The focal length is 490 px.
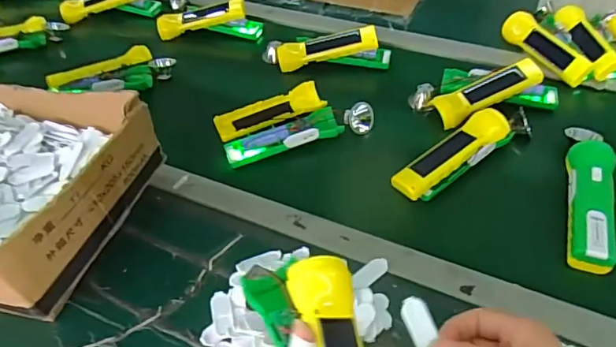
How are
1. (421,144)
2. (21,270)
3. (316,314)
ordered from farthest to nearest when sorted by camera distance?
(421,144) > (21,270) > (316,314)

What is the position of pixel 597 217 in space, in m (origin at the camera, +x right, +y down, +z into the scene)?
(0.313, 0.047, 0.532)

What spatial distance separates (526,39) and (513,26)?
0.034m

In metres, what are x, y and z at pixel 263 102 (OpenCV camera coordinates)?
(-0.069, -0.110, 0.758)

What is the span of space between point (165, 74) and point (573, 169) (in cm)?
65.8

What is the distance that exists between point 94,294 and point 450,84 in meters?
0.574

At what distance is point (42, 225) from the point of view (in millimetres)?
401

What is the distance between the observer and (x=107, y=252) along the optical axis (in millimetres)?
577

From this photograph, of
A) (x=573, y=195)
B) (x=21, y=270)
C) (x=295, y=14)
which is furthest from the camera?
(x=295, y=14)

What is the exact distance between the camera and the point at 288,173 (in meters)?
0.691

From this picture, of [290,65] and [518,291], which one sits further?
[290,65]

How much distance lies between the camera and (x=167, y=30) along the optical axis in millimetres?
964

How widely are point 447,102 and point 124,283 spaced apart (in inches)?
19.30

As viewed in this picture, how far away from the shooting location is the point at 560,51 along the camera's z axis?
2.547ft

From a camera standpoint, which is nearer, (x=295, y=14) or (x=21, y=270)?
(x=21, y=270)

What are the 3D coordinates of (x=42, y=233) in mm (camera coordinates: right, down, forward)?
(-218, 49, 403)

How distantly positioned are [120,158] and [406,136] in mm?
418

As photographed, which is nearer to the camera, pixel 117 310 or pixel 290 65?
pixel 117 310

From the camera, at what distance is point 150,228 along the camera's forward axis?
0.597 meters

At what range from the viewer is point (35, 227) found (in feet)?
1.297

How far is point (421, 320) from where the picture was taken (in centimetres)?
37.9

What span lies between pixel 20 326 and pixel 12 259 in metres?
0.188

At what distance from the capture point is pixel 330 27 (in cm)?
94.0
